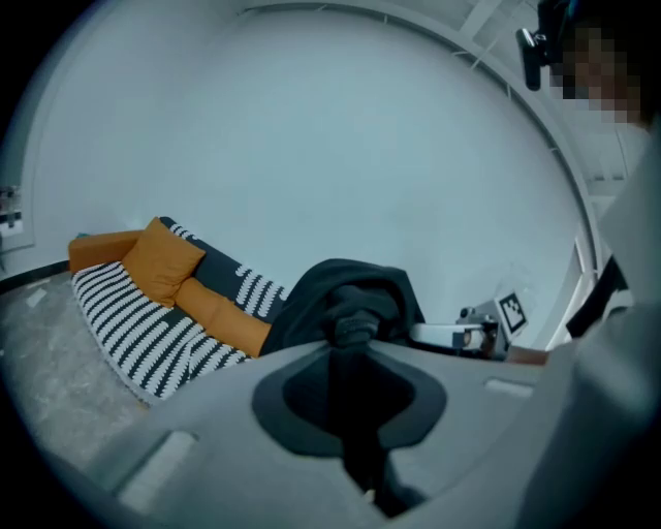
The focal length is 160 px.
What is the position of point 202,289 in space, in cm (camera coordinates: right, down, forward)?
(-70.3, 14.1, 68.2)

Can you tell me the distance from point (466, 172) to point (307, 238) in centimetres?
105.3

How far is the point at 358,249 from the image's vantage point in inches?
31.63

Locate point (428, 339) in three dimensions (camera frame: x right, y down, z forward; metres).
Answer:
(0.121, 0.098, 0.173)

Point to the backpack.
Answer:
[347,284]

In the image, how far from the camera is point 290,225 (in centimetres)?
77.9

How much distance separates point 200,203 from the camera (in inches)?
28.98

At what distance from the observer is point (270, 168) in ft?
2.35

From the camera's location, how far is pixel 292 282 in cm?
83.7

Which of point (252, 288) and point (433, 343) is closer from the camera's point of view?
point (433, 343)

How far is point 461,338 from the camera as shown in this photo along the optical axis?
0.15m

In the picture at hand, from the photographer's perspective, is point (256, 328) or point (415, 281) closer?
point (256, 328)

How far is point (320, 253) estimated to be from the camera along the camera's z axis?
0.81 m

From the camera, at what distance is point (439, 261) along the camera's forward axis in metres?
0.82

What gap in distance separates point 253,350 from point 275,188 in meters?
0.83

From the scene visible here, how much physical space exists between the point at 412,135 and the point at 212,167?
117.2cm

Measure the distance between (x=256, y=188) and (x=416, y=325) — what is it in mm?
903
